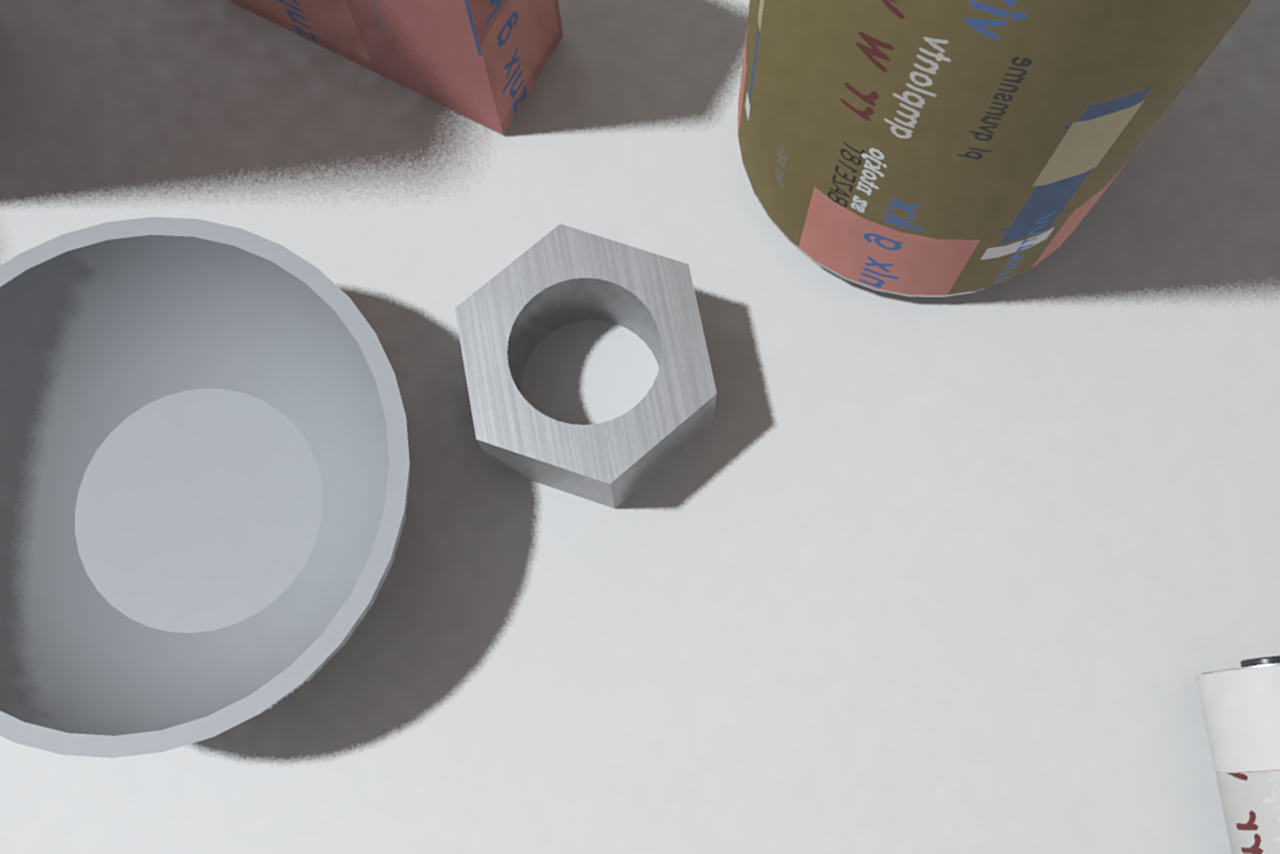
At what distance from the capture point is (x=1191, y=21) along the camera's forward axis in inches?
5.62

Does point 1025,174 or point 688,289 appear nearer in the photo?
point 1025,174

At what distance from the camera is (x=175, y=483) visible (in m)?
0.215

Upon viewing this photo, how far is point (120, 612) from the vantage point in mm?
210

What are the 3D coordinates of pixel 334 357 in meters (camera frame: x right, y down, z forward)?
(-0.050, -0.011, 0.207)

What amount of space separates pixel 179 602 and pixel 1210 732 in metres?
0.166

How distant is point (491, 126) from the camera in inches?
9.17

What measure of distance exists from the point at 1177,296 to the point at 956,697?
0.082 meters

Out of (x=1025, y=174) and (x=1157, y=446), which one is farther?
(x=1157, y=446)

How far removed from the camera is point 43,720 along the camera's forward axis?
0.597 ft

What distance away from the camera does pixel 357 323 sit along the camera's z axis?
7.59 inches

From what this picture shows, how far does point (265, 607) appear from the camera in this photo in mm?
209

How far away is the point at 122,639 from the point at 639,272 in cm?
10.3

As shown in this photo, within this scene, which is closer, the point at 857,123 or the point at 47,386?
the point at 857,123

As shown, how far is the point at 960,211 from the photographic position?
0.186 metres

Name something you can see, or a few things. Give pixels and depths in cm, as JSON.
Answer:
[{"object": "bowl", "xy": [183, 482], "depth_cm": 21.5}]

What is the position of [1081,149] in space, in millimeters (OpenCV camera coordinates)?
(59, -37, 170)

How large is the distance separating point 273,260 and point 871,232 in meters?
0.093
